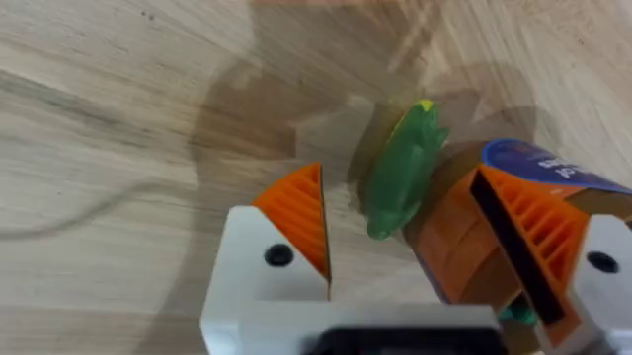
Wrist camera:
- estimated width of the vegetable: 1.4 inches
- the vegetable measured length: 3.7 inches
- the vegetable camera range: 8.5 inches
